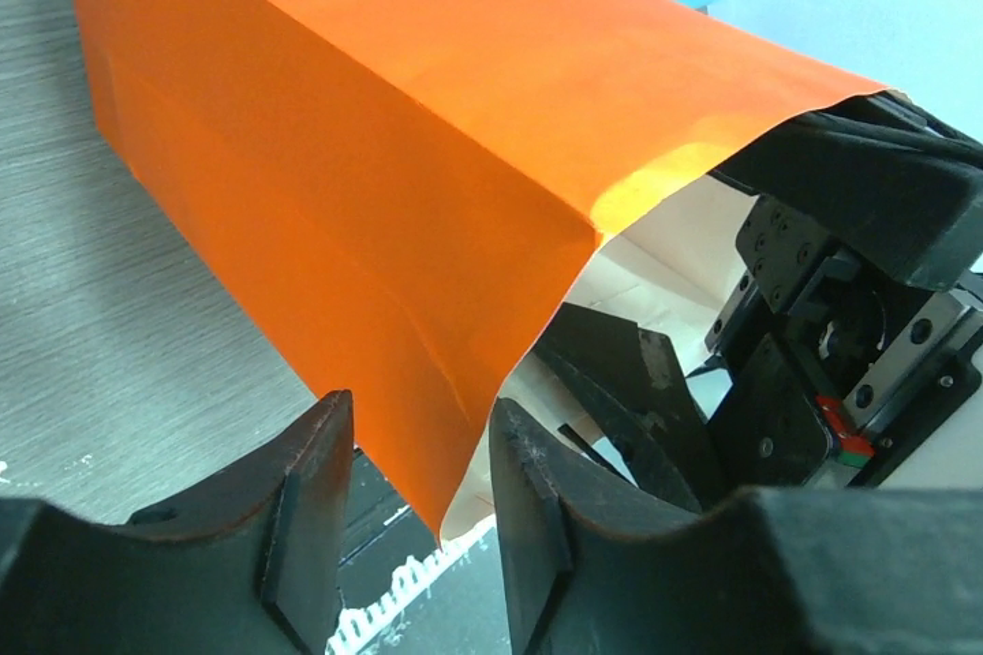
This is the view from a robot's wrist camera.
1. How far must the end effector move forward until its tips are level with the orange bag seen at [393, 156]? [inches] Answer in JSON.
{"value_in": 1.2}
